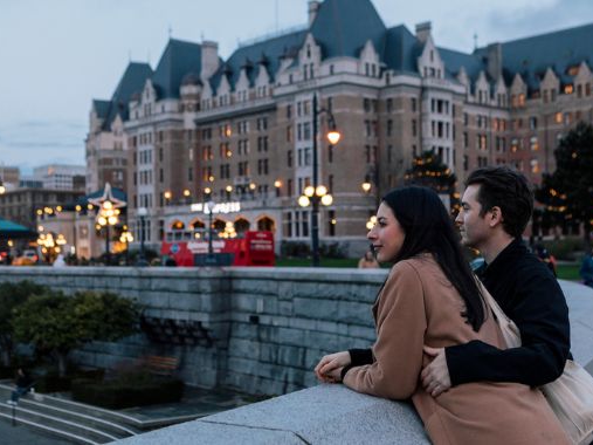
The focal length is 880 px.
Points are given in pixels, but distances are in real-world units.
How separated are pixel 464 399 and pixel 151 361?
28.2m

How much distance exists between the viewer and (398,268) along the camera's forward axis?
3.49 metres

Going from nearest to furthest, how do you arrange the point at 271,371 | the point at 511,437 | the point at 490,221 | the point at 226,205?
the point at 511,437
the point at 490,221
the point at 271,371
the point at 226,205

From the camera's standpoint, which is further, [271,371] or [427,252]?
[271,371]

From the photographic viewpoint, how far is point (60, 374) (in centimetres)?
2939

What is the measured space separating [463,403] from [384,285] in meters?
0.56

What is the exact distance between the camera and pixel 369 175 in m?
78.3

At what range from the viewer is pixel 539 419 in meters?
3.32

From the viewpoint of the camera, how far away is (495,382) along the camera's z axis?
3398mm

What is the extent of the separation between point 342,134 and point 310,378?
5522 centimetres

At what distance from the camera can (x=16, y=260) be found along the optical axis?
65478 millimetres

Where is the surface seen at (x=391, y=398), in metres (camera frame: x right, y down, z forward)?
(0.40, 0.74, 3.70)

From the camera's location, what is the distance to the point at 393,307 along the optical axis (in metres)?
3.45

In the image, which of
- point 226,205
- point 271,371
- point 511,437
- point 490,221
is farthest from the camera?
point 226,205

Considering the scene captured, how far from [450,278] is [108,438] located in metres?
21.0

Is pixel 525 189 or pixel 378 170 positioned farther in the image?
pixel 378 170

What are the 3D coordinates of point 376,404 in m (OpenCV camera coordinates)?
(0.33, 0.75, 3.64)

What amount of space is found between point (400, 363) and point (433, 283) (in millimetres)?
344

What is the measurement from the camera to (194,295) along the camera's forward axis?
89.9 ft

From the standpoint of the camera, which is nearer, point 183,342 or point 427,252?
point 427,252

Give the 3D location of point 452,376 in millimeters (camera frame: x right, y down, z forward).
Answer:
(590, 584, 3368)

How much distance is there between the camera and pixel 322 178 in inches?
3115

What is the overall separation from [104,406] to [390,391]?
2278cm
